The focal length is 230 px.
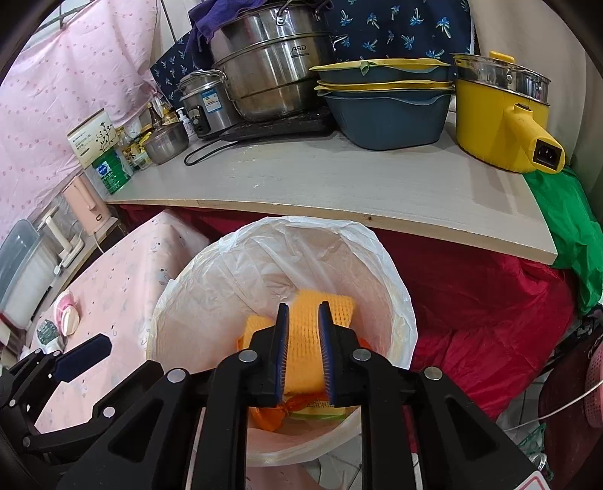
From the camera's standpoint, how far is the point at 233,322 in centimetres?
31.6

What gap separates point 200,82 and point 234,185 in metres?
0.514

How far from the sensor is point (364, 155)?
322 millimetres

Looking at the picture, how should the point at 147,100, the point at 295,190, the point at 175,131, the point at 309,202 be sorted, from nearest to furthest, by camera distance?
the point at 309,202, the point at 295,190, the point at 175,131, the point at 147,100

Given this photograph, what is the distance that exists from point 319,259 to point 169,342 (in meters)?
0.200

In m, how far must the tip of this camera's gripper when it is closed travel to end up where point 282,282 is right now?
0.192

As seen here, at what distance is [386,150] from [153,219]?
1.606 ft

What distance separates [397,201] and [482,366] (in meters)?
0.508

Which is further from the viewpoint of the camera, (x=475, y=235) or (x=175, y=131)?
(x=175, y=131)

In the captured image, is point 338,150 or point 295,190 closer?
point 295,190

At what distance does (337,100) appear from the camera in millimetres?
281

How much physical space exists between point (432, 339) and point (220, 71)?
2.697 ft

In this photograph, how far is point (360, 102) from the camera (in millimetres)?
259

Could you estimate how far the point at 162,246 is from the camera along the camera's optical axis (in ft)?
1.162

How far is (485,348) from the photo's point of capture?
39.9 centimetres

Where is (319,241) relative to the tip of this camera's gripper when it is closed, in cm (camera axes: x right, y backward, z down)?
(1.7, -12.8, -4.9)

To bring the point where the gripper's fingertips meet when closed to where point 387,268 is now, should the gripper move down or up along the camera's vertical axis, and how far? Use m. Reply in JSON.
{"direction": "up", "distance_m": 0.024}

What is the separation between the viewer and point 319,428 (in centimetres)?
24.0

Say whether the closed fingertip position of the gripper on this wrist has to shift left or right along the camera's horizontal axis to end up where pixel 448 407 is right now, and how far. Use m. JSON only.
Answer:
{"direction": "right", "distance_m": 0.045}

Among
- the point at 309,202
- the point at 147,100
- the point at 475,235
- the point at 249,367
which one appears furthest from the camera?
the point at 147,100

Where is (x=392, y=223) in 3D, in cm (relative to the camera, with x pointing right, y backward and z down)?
(8.7, -21.5, -2.9)

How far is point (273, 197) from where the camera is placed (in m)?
0.289

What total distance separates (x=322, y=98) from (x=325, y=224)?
36.4 centimetres

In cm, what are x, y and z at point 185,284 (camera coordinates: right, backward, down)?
(-14.0, -25.3, 3.7)

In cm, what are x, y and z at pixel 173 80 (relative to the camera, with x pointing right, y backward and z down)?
(-67.2, -81.6, -89.6)

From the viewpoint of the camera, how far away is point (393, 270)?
0.175 m

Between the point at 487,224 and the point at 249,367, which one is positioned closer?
the point at 249,367
